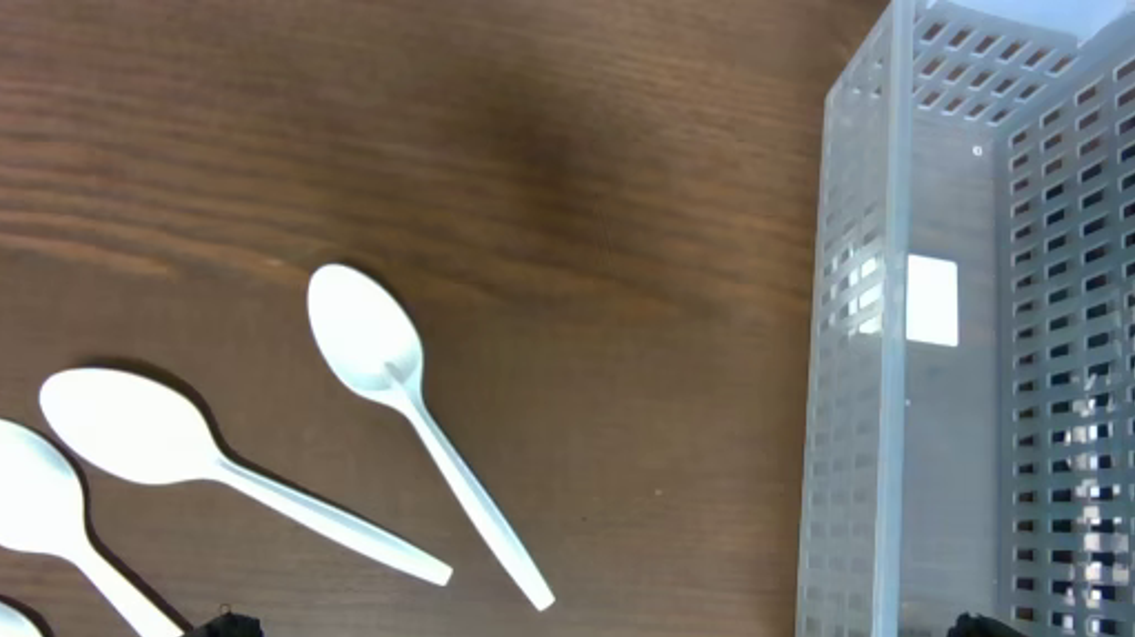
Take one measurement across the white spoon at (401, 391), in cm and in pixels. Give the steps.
Physical span ≈ 17.3 cm
Endpoints: (320, 268), (545, 606)
Span in the image = √((545 − 320)² + (606 − 268)²) = 406 px
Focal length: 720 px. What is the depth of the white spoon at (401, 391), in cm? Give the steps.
Distance from the camera = focal length × physical span ÷ span in the image = 720 × 17.3 ÷ 406 = 30.7 cm
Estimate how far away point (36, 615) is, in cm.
27.0
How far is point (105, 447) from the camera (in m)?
0.283
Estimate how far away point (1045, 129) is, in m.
0.361
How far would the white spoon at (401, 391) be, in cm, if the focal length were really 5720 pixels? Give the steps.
Distance from the camera = focal length × physical span ÷ span in the image = 5720 × 17.3 ÷ 406 = 243.7 cm
